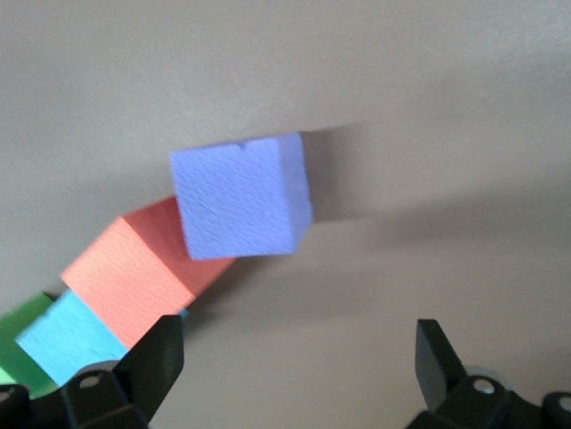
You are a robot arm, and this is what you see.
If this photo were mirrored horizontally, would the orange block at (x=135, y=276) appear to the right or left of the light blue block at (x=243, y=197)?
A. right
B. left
A
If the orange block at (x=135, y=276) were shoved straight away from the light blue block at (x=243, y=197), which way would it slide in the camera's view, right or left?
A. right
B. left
B
